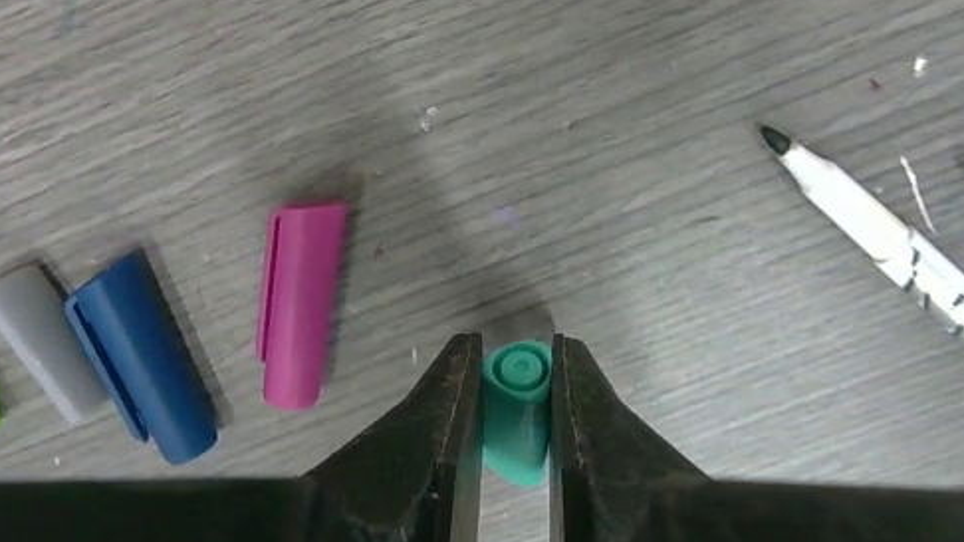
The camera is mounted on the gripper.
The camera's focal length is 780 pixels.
Operator: Range to the pink cap near 306,233? Roughly is fine.
Robot: 14 centimetres
Operator: What is the direct line distance between the teal pen cap near 516,370 and the marker near 909,261? Roughly is fine.
Robot: 8 centimetres
